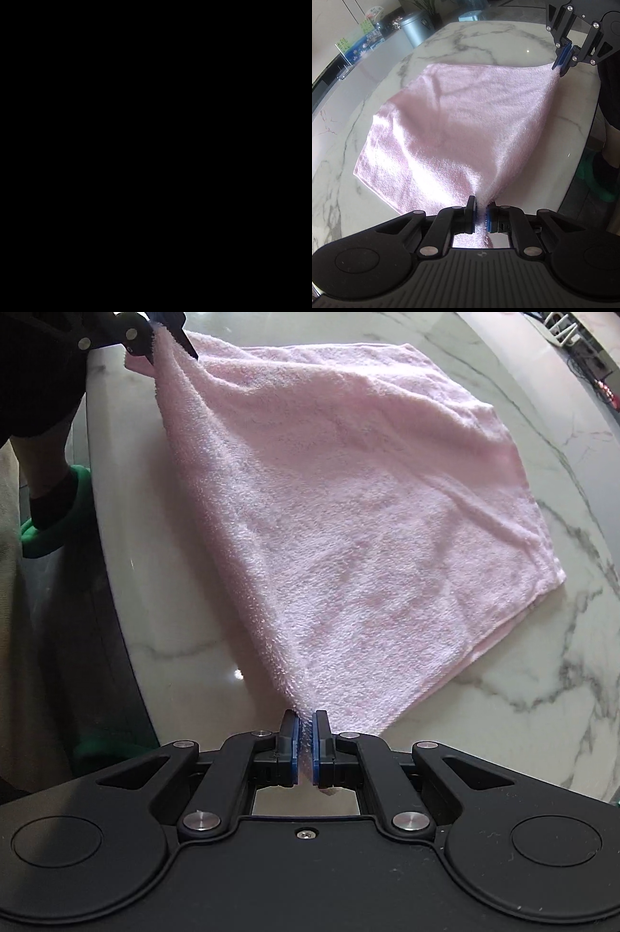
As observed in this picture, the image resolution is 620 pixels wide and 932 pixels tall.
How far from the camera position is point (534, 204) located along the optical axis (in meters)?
0.19

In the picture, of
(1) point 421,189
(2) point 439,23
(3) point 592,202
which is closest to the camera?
(1) point 421,189

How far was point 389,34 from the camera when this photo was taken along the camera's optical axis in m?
1.24

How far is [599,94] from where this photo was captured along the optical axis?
0.23 meters

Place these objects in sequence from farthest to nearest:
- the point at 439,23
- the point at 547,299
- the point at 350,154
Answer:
1. the point at 439,23
2. the point at 350,154
3. the point at 547,299

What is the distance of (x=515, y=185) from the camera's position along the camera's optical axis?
210mm

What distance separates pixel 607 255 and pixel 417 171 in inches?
9.55

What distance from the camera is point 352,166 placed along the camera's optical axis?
339mm

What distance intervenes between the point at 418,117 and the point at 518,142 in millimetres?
190

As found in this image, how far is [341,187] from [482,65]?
0.41 metres

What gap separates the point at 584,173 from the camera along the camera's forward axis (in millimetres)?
486

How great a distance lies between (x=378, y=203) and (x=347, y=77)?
1.34 metres

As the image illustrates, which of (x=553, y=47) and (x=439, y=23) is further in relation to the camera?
(x=439, y=23)

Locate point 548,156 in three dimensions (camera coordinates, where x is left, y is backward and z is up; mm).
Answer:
(-107, -212, -3)

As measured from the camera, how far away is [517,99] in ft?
0.83

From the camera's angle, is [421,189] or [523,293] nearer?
[523,293]

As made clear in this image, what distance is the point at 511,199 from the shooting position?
204 millimetres

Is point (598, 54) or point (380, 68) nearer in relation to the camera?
point (598, 54)

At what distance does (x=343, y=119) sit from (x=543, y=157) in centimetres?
152.8

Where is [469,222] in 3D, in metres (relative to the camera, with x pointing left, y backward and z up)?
(-0.001, -0.101, -0.041)

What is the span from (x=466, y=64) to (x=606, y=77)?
0.967ft

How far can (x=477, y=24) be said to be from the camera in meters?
0.49

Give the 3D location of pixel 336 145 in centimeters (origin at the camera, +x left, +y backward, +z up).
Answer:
(38.7, -41.9, 2.7)
